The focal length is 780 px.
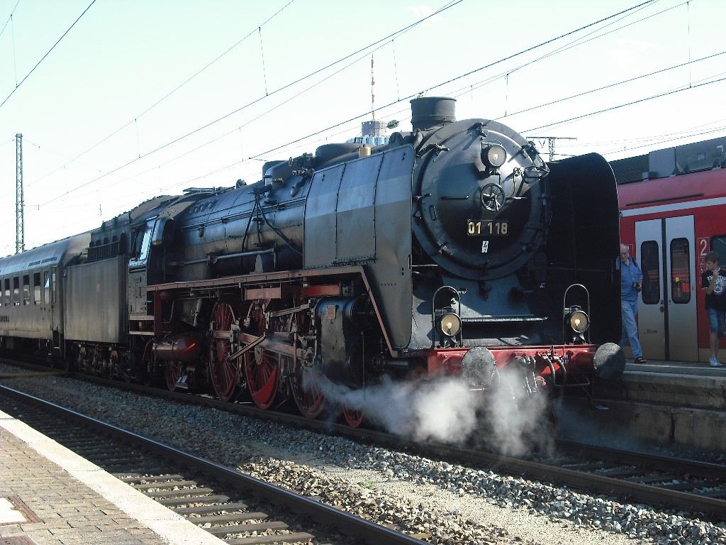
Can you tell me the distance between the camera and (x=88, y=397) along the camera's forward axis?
577 inches

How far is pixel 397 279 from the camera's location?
8.09 metres

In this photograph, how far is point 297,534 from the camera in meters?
5.55

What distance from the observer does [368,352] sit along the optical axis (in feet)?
29.0

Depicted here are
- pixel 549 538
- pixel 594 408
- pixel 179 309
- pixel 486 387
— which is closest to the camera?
pixel 549 538

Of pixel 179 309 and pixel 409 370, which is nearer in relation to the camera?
pixel 409 370

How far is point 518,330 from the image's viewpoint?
29.3 feet

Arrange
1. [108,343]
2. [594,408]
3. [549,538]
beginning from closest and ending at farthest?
[549,538]
[594,408]
[108,343]

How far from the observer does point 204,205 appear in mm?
14453

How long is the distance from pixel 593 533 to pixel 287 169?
7309 millimetres

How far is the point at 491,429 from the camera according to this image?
8.87 m

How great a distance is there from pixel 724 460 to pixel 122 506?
5.86 meters

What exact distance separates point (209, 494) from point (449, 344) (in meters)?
2.82

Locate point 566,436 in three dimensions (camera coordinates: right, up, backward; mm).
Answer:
(2515, -2016, -9648)

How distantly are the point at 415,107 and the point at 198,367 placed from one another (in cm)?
674

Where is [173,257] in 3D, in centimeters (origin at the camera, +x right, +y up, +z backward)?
(-359, 29, -1479)

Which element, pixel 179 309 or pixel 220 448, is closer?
pixel 220 448

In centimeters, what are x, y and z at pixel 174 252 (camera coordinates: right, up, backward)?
(-357, 37, -1483)

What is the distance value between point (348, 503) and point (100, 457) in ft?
12.7

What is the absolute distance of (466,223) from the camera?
27.9 ft

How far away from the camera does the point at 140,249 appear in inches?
591

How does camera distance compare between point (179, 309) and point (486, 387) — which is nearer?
point (486, 387)

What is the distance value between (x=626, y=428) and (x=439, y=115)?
4276 mm
